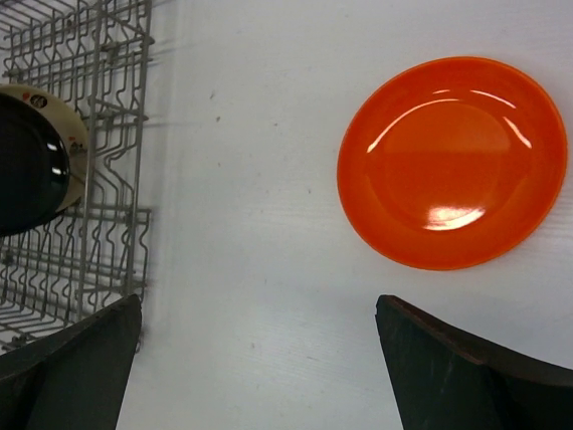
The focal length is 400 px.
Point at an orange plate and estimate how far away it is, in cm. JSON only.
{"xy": [451, 170], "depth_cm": 28.0}
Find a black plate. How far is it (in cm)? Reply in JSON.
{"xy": [2, 175], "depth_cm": 41.9}
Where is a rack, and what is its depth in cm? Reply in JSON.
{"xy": [80, 50], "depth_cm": 52.4}
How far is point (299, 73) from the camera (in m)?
0.353
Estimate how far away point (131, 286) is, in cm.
46.3
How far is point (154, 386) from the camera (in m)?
0.450
